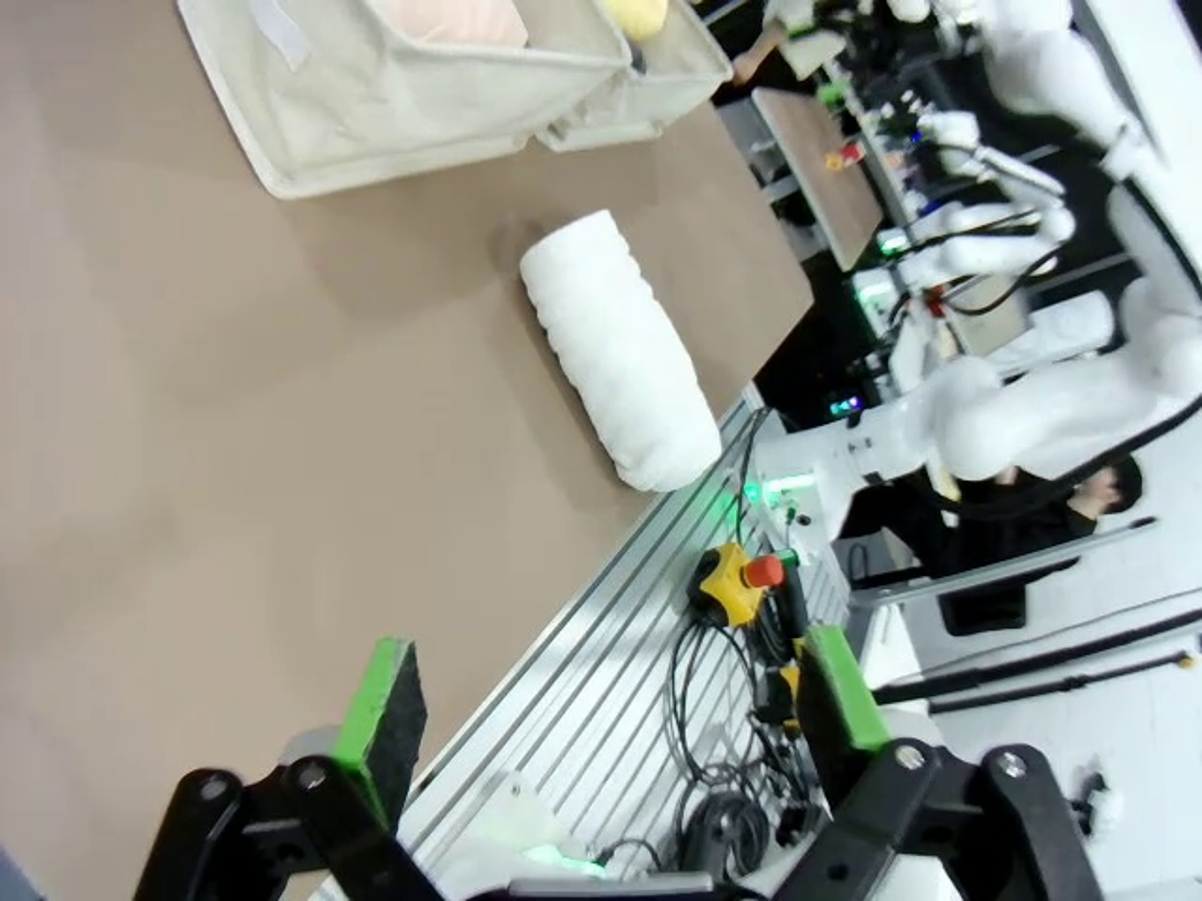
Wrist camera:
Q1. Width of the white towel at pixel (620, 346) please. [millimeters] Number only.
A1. 89

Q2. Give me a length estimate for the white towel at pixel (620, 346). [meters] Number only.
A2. 0.210

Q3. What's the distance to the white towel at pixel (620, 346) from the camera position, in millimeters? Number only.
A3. 481

